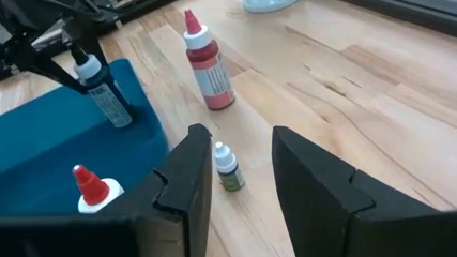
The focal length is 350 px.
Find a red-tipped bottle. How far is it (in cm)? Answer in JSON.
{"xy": [203, 55], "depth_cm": 36.1}
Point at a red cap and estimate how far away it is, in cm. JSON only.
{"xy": [94, 190], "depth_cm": 20.1}
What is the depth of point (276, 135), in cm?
10.0
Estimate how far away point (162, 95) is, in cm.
46.5
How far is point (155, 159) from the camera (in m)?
0.368
